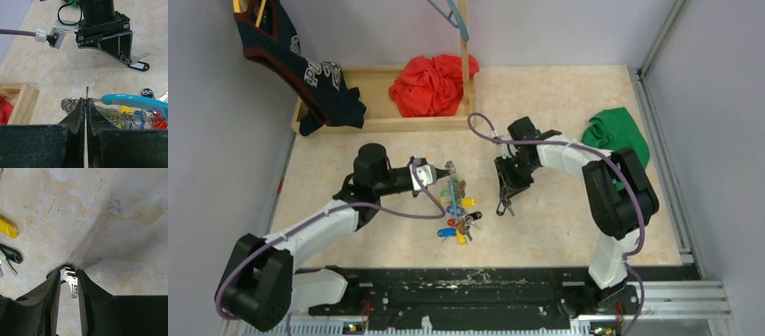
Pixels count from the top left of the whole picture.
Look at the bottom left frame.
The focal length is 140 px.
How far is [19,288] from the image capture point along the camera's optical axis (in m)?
0.227

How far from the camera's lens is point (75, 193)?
4.43 inches

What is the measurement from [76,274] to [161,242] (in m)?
0.089

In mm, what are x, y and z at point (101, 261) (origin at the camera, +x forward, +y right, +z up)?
(141, 18, -10)

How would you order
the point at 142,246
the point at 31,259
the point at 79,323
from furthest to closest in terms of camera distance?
1. the point at 79,323
2. the point at 31,259
3. the point at 142,246

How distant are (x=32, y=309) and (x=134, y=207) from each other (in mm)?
97

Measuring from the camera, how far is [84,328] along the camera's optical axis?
0.091m

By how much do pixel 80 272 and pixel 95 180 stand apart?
77mm

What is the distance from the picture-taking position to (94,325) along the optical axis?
62mm

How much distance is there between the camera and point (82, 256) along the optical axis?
14.5 cm

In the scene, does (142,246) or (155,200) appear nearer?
(155,200)

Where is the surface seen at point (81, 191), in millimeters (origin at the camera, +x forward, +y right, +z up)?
(111, -2, 48)

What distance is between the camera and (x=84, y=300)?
0.083m

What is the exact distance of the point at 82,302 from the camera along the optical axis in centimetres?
9.8

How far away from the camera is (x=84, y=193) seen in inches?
4.34

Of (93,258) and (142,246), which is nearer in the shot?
(142,246)
